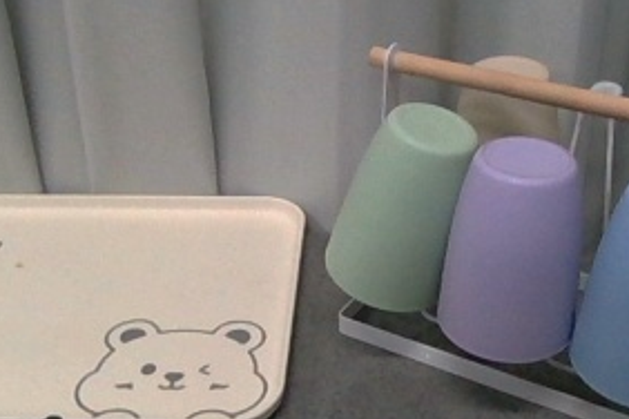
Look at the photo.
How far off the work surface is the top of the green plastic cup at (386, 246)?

Approximately 16.4 cm.

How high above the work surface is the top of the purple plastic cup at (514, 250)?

Approximately 16.4 cm.

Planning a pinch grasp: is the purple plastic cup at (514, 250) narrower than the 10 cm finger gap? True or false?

True.

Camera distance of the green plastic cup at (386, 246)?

Approximately 50.8 cm.

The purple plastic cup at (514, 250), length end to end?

Approximately 12.1 cm.

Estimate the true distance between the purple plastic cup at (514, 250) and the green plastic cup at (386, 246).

Approximately 8.2 cm.

